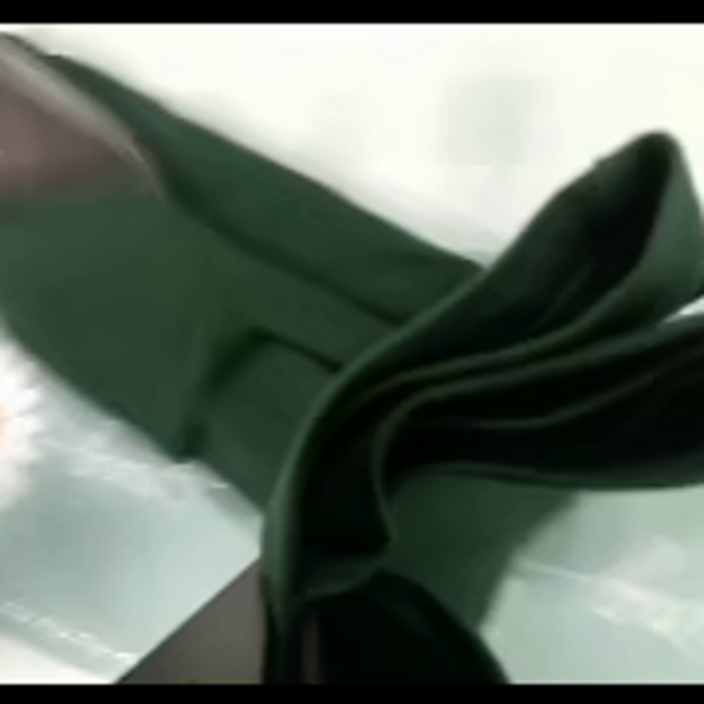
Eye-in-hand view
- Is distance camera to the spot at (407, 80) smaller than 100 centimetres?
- Yes
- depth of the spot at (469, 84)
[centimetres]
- Approximately 42.8 centimetres
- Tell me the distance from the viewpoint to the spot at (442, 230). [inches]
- Approximately 17.0 inches
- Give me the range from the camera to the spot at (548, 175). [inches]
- Approximately 16.1 inches
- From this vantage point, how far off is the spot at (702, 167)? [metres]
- Approximately 0.378 metres
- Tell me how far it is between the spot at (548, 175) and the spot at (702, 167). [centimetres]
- Approximately 6.1 centimetres
